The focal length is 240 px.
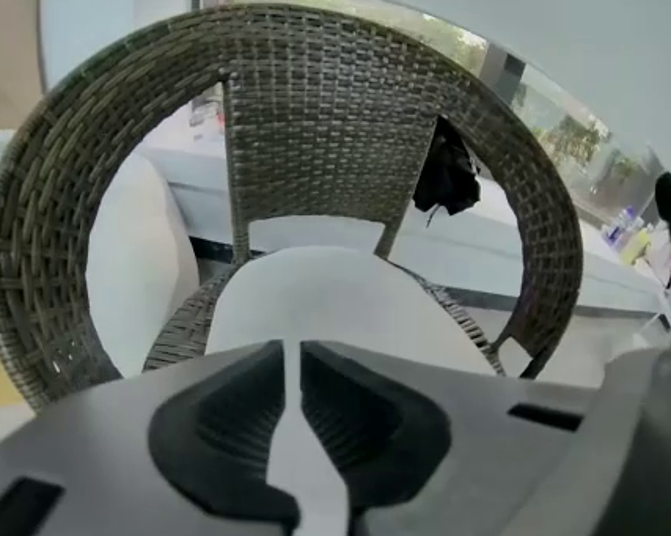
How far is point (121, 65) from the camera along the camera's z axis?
0.321ft

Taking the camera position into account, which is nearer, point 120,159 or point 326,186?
point 120,159

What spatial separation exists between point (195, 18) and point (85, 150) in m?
0.164

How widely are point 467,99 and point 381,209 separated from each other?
7.79 inches

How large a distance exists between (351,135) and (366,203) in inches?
4.02

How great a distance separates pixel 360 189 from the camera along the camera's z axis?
0.326 metres

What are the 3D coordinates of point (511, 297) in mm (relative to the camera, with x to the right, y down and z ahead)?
(720, 140, 896)

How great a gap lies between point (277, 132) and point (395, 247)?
47.6 cm

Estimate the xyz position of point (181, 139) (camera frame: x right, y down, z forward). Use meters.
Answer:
(-0.400, -0.334, 0.479)

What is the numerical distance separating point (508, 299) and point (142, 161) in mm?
1332

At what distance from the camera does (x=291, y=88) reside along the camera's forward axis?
217mm

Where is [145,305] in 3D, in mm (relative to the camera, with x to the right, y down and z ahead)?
(-310, 74, 319)

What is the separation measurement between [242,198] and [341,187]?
137 mm

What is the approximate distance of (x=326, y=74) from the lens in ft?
0.734

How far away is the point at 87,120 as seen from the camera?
3.76 inches

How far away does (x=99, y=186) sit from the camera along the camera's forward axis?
0.406 ft

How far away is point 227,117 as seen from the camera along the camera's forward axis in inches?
8.08

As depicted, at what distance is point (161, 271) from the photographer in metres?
0.345

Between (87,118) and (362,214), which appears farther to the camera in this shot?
(362,214)

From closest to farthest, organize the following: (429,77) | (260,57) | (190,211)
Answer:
(260,57), (429,77), (190,211)

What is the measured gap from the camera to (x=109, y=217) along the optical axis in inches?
13.72

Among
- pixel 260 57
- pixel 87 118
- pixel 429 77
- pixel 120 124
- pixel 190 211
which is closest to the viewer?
pixel 87 118
